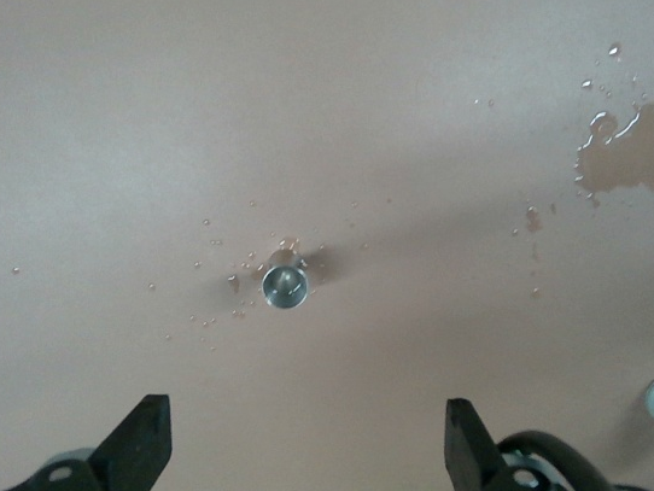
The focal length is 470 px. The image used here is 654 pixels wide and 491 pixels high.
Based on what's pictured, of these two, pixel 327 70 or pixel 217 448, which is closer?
pixel 327 70

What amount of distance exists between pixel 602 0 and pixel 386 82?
0.301m

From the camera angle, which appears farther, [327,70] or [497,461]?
[327,70]

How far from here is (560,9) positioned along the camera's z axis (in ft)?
1.909

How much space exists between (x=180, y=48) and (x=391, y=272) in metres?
0.376

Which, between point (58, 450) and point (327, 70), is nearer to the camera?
point (327, 70)

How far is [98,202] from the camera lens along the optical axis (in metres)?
0.568

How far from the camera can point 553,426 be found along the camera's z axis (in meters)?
0.678

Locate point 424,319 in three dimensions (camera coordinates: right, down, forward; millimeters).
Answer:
(132, 100, 632)

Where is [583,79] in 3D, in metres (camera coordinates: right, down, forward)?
(0.335, -0.218, 0.599)

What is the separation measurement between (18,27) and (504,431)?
0.808 m

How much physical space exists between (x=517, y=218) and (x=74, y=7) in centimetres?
59.7

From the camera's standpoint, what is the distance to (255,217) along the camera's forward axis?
1.932 feet

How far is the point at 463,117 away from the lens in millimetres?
593

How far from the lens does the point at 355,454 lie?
655mm

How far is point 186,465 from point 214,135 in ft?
1.440

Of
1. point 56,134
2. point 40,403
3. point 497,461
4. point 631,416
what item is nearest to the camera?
point 497,461

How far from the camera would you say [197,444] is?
0.631m

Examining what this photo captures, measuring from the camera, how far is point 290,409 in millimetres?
635

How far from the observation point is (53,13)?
0.531 meters

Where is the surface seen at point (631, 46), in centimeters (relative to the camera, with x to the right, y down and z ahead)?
(39.9, -26.1, 59.8)

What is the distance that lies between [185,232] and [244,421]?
267 mm

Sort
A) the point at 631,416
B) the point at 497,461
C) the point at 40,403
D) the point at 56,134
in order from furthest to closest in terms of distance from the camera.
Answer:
1. the point at 631,416
2. the point at 40,403
3. the point at 56,134
4. the point at 497,461
